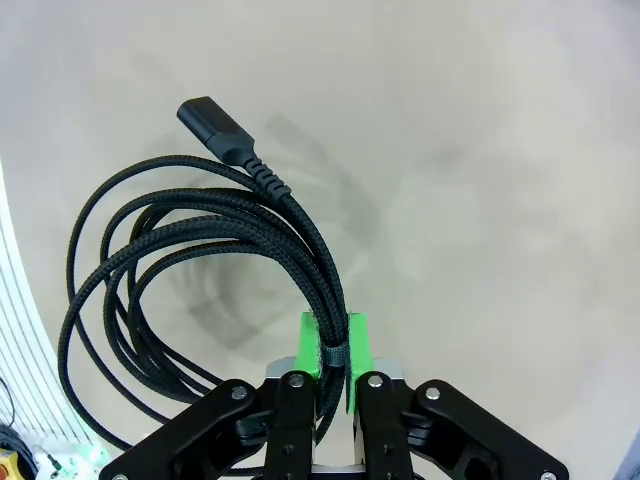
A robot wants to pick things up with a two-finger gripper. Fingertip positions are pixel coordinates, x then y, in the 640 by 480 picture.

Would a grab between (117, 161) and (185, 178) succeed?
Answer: No

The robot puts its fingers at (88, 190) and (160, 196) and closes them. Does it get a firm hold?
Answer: No

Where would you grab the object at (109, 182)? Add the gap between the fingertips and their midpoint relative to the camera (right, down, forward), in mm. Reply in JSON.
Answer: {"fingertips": [[149, 140], [163, 192]], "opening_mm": 28, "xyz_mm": [-84, -41, 168]}

